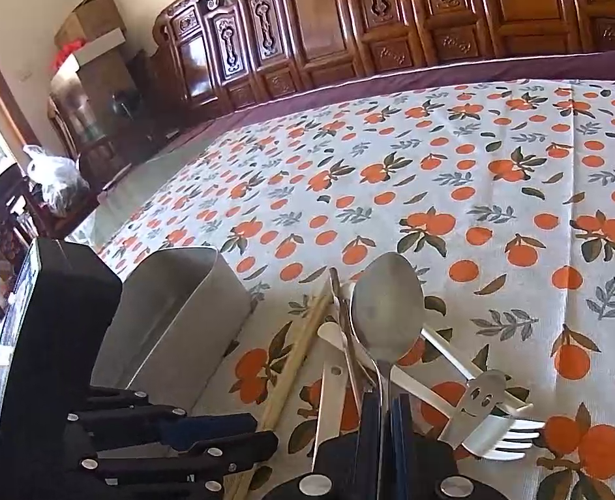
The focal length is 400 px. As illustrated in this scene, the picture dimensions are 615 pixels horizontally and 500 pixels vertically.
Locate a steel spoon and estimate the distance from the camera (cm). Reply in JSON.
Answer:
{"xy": [387, 305], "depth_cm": 14.3}

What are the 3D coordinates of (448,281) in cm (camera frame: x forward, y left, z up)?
(25.3, -9.2, -2.0)

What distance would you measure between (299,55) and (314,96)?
260mm

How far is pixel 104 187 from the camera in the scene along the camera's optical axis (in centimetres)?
173.3

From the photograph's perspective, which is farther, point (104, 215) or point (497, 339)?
point (104, 215)

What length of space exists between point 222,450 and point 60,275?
12.2 cm

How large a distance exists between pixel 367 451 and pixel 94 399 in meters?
0.166

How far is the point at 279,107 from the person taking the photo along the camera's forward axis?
1367 millimetres

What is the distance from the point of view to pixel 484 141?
0.386 m

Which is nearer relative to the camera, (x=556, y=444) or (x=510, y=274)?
(x=556, y=444)

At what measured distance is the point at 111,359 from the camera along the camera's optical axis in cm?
33.1

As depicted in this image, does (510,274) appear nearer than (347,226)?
Yes

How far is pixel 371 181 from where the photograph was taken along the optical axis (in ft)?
1.331

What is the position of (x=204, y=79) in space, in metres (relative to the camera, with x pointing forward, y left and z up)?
(1.755, 0.513, 0.809)

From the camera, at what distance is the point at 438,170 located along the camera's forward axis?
1.221 ft

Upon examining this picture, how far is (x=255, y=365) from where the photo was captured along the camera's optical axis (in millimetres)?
271

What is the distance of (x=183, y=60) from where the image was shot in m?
1.767

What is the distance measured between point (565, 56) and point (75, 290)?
1173 mm
